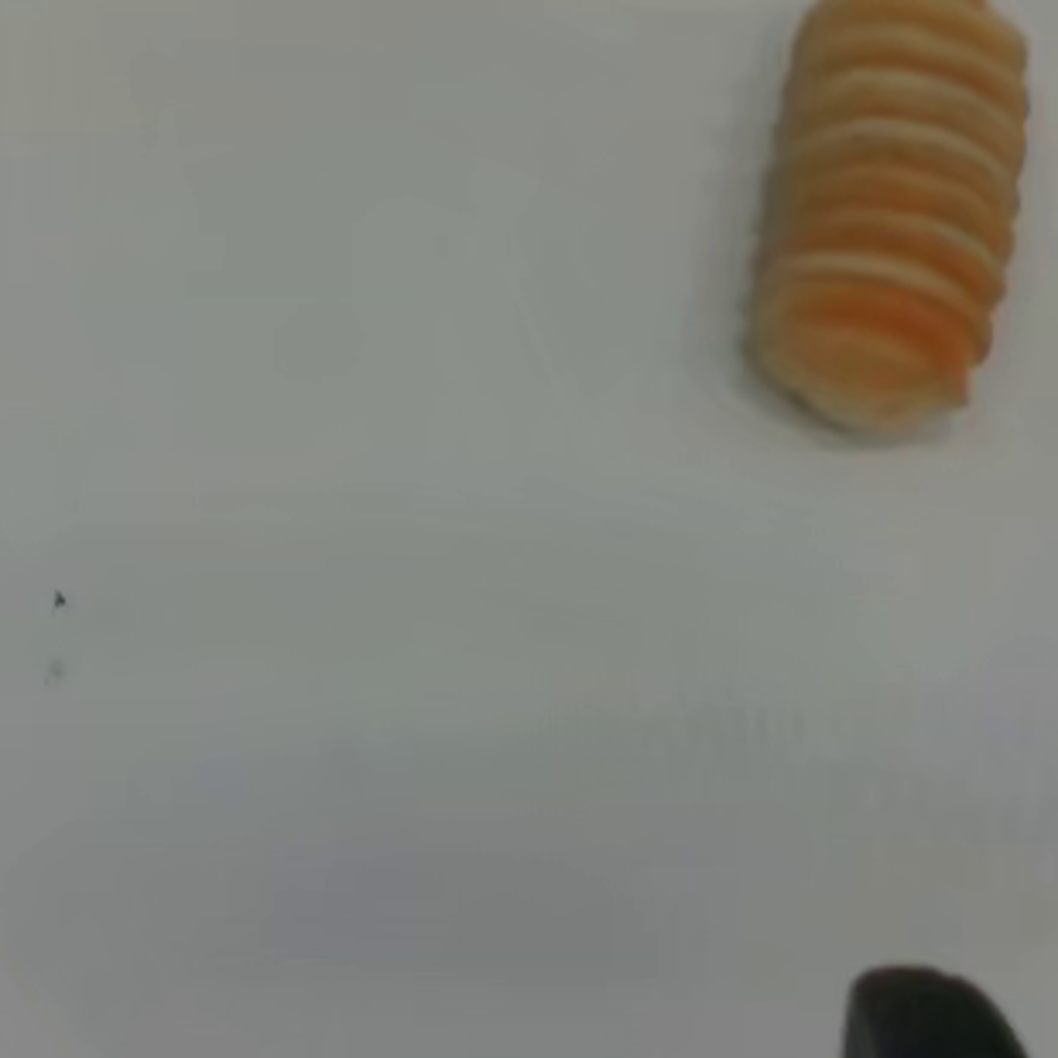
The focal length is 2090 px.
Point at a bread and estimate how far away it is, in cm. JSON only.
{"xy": [888, 213], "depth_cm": 52.5}
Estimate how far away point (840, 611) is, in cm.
51.2
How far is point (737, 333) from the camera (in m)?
0.556
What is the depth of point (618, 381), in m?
0.548
